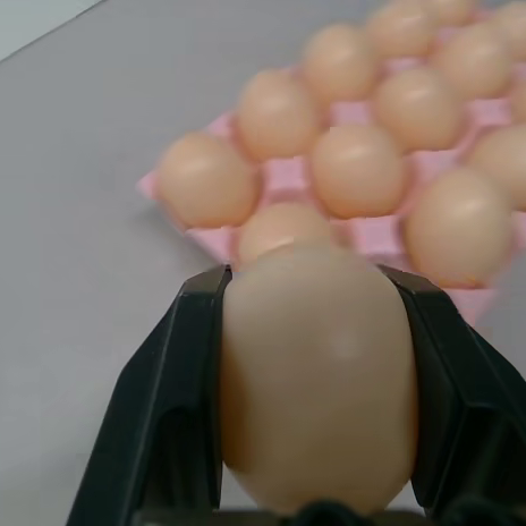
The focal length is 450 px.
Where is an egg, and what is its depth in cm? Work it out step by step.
Position in the image: (457, 226)
Endpoints: (418, 197), (503, 263)
Apparent size = √((503 - 418)² + (263 - 197)²) = 108 px
True size ≈ 3.9 cm
Distance = focal length × true size / apparent size = 450 × 3.9 / 108 = 16.2 cm
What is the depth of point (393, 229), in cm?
16.9
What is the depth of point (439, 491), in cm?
6.4
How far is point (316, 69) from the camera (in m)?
0.20
